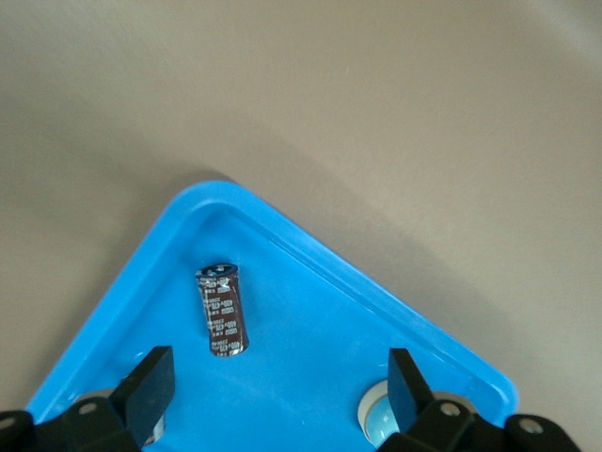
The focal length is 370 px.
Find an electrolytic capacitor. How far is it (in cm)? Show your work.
Pixel: (223, 310)
Edge pixels: (215, 264), (229, 355)
Apparent size = √((229 - 215)² + (355 - 264)²) = 92 px
Real size ≈ 6.6 cm
Distance = focal length · real size / apparent size = 370 · 6.6 / 92 = 26.5 cm
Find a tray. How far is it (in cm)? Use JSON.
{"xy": [310, 377], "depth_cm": 30.2}
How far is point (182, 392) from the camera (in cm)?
28.7
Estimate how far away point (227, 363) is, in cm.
28.7
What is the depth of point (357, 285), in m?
0.256
